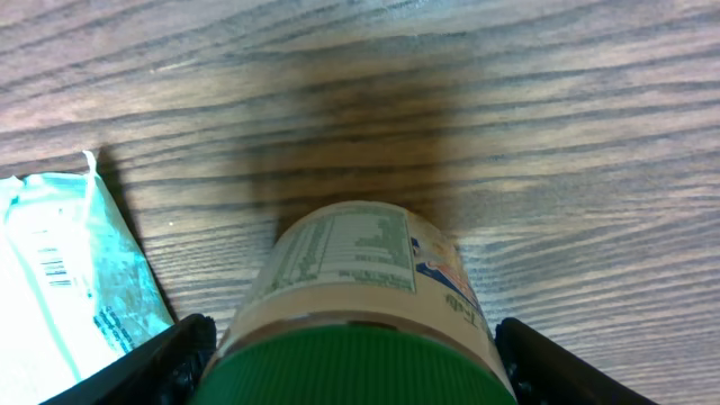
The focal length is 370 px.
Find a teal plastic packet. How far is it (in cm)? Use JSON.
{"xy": [83, 309], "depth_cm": 11.3}
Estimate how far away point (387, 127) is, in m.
0.110
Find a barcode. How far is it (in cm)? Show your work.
Pixel: (51, 262)
Edge pixels: (40, 230), (59, 286)
Span in pixels = sqrt((59 - 40)^2 + (286 - 230)^2) = 59 px
Physical span: about 1.8 cm
Depth = focal length * physical span / span in pixels = 370 * 1.8 / 59 = 11.3 cm
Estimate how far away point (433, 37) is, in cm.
10.0
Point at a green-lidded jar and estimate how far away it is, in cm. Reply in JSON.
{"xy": [358, 330], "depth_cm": 6.0}
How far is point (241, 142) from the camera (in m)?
0.113
